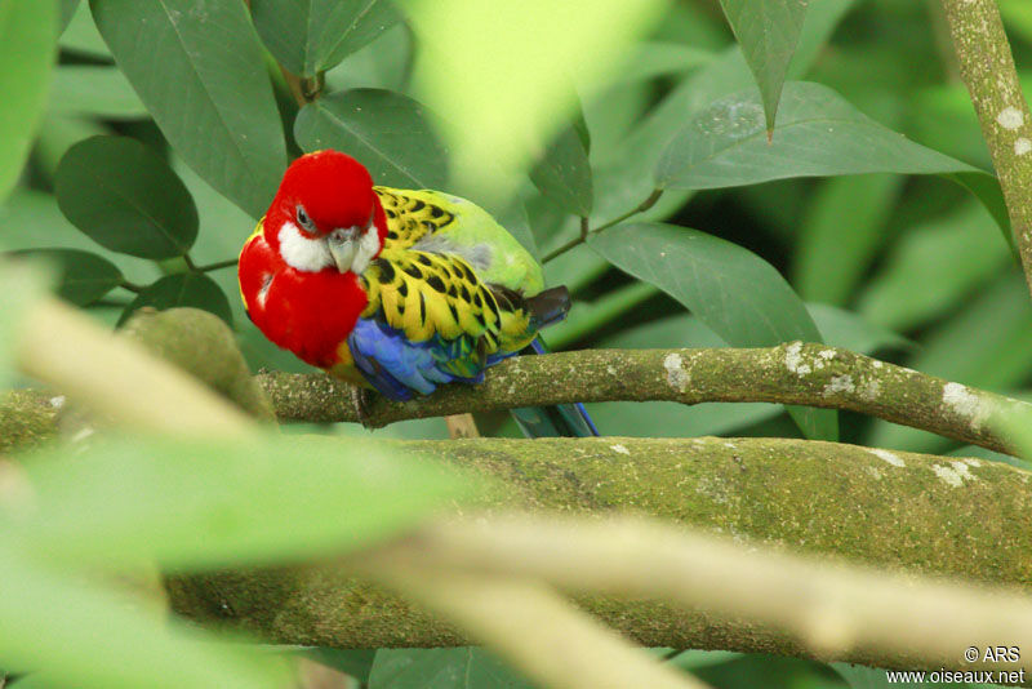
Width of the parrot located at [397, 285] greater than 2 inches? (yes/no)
yes
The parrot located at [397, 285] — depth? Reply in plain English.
The camera is separated from the parrot located at [397, 285] by 24.4 inches.
